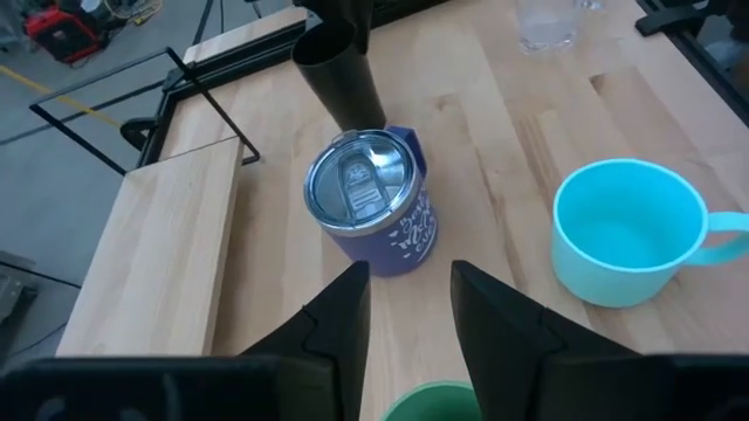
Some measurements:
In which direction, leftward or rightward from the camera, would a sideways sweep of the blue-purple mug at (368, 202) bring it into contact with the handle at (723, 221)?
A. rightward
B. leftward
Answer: A
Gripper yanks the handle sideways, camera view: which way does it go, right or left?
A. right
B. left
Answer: B
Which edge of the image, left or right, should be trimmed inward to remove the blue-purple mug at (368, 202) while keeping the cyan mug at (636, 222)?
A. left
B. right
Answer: A
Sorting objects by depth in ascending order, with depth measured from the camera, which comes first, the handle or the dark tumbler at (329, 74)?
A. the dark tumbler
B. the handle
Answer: B
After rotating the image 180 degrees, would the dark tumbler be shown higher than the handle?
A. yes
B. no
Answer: B
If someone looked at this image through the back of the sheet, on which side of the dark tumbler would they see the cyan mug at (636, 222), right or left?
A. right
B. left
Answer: B
